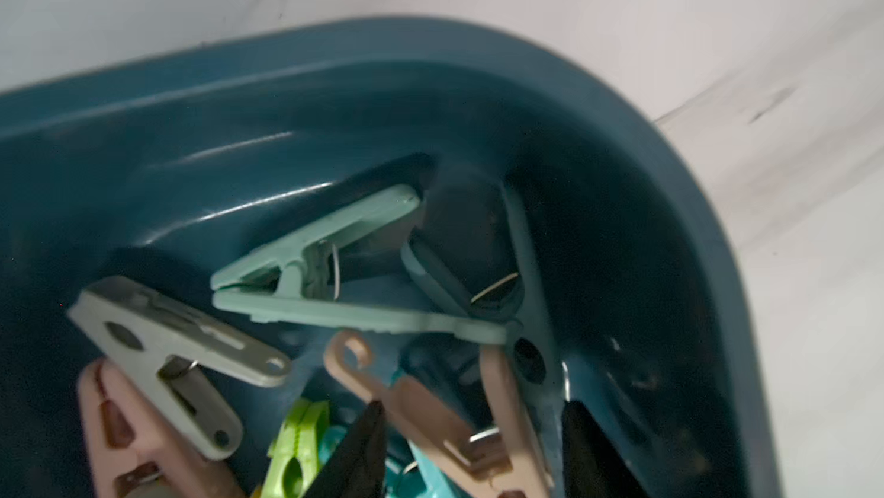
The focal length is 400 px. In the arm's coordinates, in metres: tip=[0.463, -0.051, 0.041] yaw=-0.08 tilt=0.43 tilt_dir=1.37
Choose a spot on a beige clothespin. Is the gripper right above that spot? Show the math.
Beige clothespin: pixel (439, 423)
Where the gripper would land: (472, 389)
Offset right in the image ≈ -0.009 m
Offset up in the image ≈ -0.003 m
Image right, in the arm's axes = (cos(yaw), sin(yaw)) = (cos(-0.08), sin(-0.08)) = (0.997, -0.080)
Image up, in the arm's axes = (-sin(yaw), cos(yaw)) = (0.080, 0.997)
Move = offset right × image right + offset up × image up = -0.009 × (0.997, -0.080) + (-0.003) × (0.080, 0.997) = (-0.009, -0.002) m
Target = tip + move = (0.463, -0.051) + (-0.009, -0.002) = (0.454, -0.053) m
Length of the move = √((-0.009)² + (-0.002)²) = 0.009 m
Lined up (within 0.02 m)? 0.009 < 0.02, so yes
